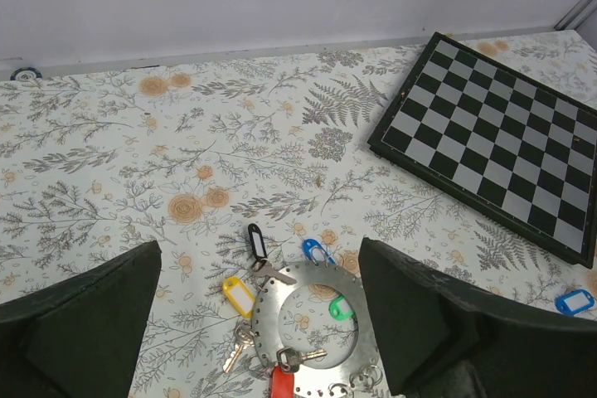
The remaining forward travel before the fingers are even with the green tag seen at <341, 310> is 3.1 inches.
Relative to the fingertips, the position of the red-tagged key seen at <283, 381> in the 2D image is lower.
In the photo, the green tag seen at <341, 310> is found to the right of the gripper.
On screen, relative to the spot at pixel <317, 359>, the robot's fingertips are higher.
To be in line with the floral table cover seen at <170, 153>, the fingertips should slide 4.6 inches to the left.
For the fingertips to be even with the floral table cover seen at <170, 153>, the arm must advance 10.2 inches.
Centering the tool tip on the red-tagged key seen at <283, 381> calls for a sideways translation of 0.8 inches to the right.
